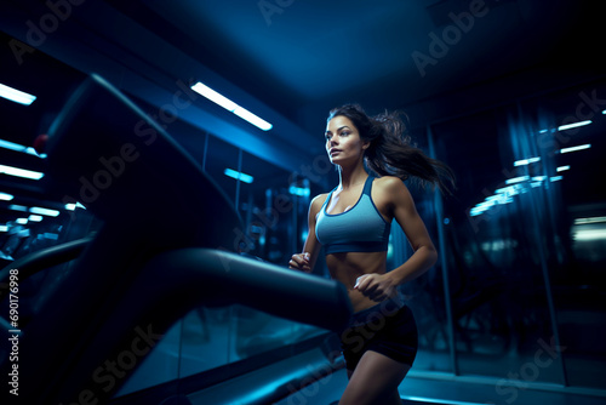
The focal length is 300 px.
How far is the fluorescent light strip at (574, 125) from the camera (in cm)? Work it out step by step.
Edges: (557, 129), (591, 121)
Actual size ≈ 36.4 cm
Apparent size = √((591 − 557)² + (129 − 121)²) = 35 px
Distance from the camera = focal length × actual size / apparent size = 300 × 36.4 / 35 = 312.0 cm
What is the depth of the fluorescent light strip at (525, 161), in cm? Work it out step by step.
Edges: (513, 164), (540, 158)
Actual size ≈ 29.9 cm
Apparent size = √((540 − 513)² + (164 − 158)²) = 28 px
Distance from the camera = focal length × actual size / apparent size = 300 × 29.9 / 28 = 320.4 cm
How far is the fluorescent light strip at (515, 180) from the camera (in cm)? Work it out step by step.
Edges: (505, 182), (529, 177)
Actual size ≈ 27.2 cm
Apparent size = √((529 − 505)² + (182 − 177)²) = 25 px
Distance from the camera = focal length × actual size / apparent size = 300 × 27.2 / 25 = 326.4 cm
